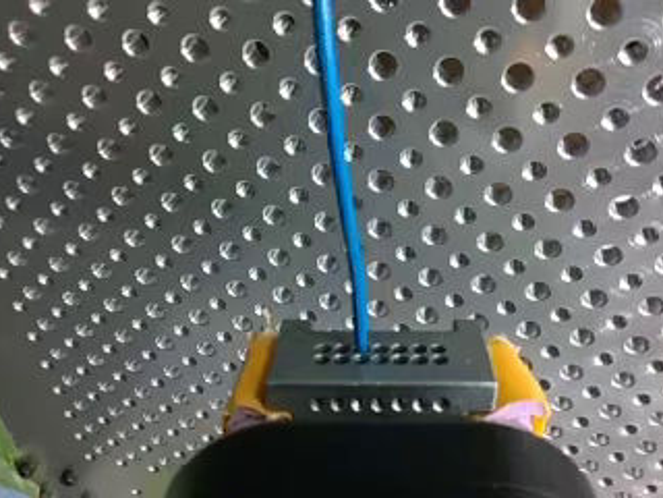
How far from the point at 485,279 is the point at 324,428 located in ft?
0.532

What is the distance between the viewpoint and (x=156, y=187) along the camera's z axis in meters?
0.242

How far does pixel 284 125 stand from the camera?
21.2 cm

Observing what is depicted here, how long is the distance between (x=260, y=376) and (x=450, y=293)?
0.459 ft

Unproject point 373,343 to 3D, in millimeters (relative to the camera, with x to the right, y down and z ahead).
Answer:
(8, 17, 112)

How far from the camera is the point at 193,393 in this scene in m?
0.317

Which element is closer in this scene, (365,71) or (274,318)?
(365,71)

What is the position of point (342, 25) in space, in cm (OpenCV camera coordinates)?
(0.4, -6.6, 18.7)

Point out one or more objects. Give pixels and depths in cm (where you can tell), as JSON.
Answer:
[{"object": "blue cable", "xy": [344, 187]}, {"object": "dark connector", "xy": [382, 368], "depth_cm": 10.5}]

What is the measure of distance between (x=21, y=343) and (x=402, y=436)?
29.2 centimetres

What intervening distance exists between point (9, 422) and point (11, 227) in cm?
15.9

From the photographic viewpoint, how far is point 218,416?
32.4cm

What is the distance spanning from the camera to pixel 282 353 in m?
0.111

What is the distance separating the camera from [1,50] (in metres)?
0.221

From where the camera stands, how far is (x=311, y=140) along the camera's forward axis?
0.213 m

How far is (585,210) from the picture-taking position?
0.204 metres

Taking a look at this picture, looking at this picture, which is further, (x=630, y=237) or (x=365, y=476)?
(x=630, y=237)

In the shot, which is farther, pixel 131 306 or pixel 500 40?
pixel 131 306
